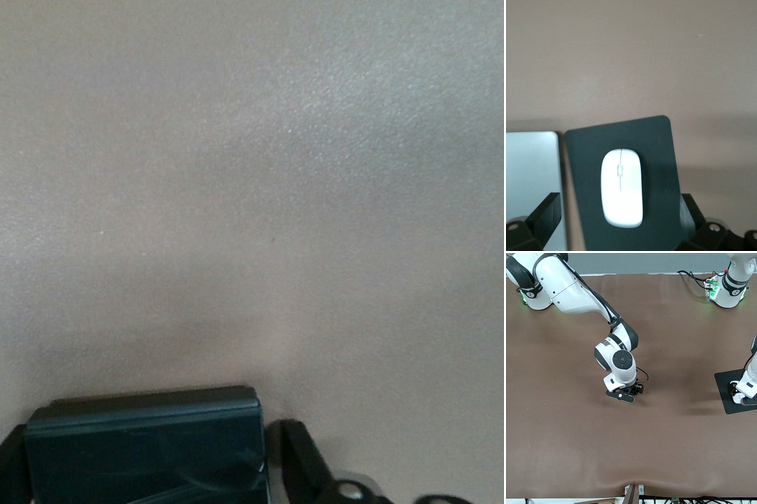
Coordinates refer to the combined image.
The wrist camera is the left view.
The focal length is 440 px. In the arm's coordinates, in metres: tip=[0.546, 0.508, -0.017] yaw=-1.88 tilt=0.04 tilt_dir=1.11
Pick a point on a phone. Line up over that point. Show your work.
Phone: at (148, 478)
Spot straight below the gripper: (160, 433)
Gap right in the picture ~ 0.000 m
Gap up in the picture ~ 0.004 m
Picture right, in the arm's axes = (cos(yaw), sin(yaw)) = (cos(-1.88), sin(-1.88)) = (-0.304, -0.953)
Picture up, in the arm's axes = (-sin(yaw), cos(yaw)) = (0.953, -0.304)
Move = gap right * picture right + gap up * picture up = 0.000 * (-0.304, -0.953) + 0.004 * (0.953, -0.304) = (0.004, -0.001) m
Goal = tip + move = (0.546, 0.508) + (0.004, -0.001) = (0.550, 0.507) m
Length of the move = sqrt(0.004**2 + (-0.001)**2) = 0.004 m
Lined up before moving (within 0.02 m)? 0.004 < 0.02, so yes
